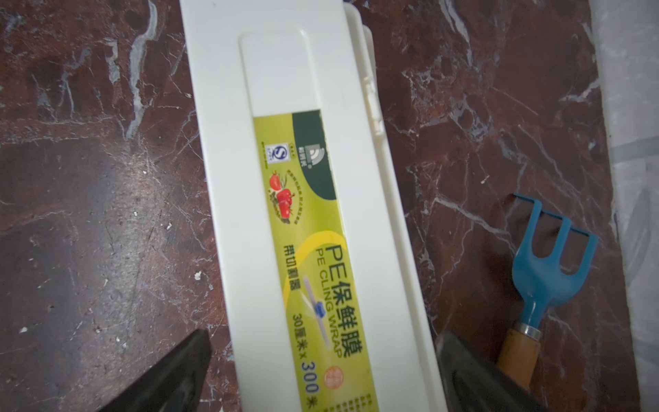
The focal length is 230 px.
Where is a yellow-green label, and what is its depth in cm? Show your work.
Pixel: (323, 316)
Endpoints: (278, 271), (349, 259)
Size in pixels = √((349 − 278)² + (271 − 259)²) = 72 px
Real size ≈ 3.1 cm
Depth = focal length × real size ÷ size in pixels = 230 × 3.1 ÷ 72 = 9.9 cm
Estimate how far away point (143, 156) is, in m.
0.182
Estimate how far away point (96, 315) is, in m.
0.165
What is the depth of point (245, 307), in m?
0.094
